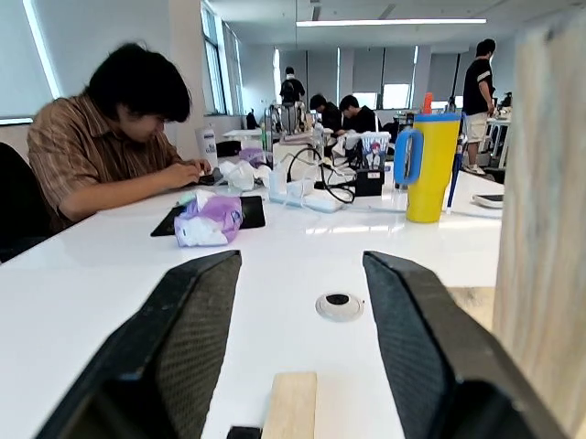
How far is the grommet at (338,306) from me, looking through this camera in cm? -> 34
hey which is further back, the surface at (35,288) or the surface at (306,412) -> surface at (35,288)
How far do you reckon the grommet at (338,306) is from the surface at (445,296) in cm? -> 29
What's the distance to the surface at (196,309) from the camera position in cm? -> 7
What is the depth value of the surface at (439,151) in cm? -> 53
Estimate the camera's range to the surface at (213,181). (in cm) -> 101
